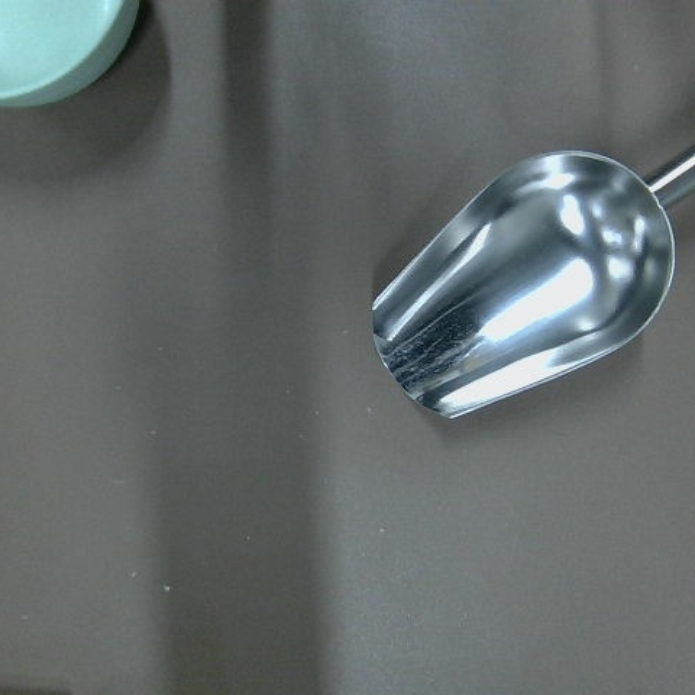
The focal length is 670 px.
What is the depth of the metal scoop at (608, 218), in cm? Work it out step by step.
Physical span ≈ 8.4 cm
Endpoints: (581, 151), (651, 321)
Span in pixels = √((651 - 581)² + (321 - 151)²) = 184 px
Depth = focal length · physical span / span in pixels = 670 · 8.4 / 184 = 30.6 cm
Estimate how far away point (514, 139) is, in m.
0.342
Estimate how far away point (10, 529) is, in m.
0.354
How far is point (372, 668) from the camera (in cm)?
34.5
